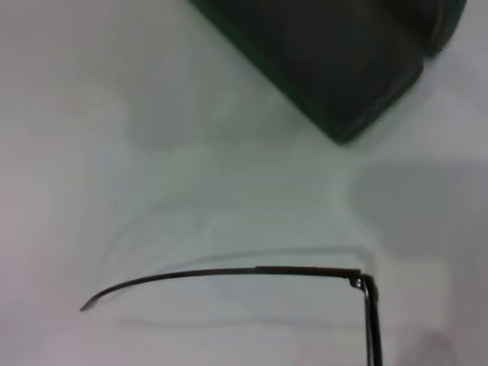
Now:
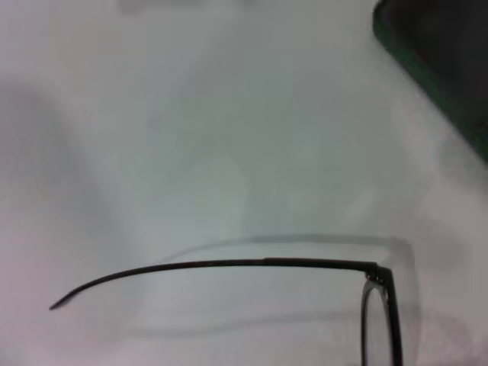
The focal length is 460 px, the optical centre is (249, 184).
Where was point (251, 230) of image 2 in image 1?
[79, 150]
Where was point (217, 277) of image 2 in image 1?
[51, 192]
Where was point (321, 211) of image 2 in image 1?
[137, 129]
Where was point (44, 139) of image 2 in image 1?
out of view
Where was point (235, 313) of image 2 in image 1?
[68, 218]
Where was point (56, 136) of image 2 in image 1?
out of view
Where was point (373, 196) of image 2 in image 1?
[177, 113]
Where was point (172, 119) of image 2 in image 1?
[7, 69]
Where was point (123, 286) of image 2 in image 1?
out of view
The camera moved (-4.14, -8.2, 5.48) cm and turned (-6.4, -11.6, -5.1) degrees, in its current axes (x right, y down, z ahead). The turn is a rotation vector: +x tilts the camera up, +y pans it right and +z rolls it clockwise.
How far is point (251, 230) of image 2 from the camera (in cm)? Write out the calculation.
Match in image 1: (79, 150)
Lens distortion: small
Without the rotation = (79, 150) rotated by (6.4, 11.6, 5.1) degrees = (183, 90)
Disparity in y = 90 - 230 = -140 px
Pixels from centre = 90 - 184 = -94 px
Depth = (focal length * move down - pixels from centre * move ahead) / disparity = (460 * (-8.2) - (-94) * 5.48) / (-140) = (-3772 - (-515.12)) / (-140) = -3256.88 / (-140) = 23.3 cm
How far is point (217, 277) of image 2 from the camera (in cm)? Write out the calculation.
Match in image 1: (51, 192)
Lens distortion: small
Without the rotation = (51, 192) rotated by (6.4, 11.6, 5.1) degrees = (155, 129)
Disparity in y = 129 - 277 = -148 px
Pixels from centre = 129 - 184 = -55 px
Depth = (focal length * move down - pixels from centre * move ahead) / disparity = (460 * (-8.2) - (-55) * 5.48) / (-148) = (-3772 - (-301.4)) / (-148) = -3470.6 / (-148) = 23.4 cm
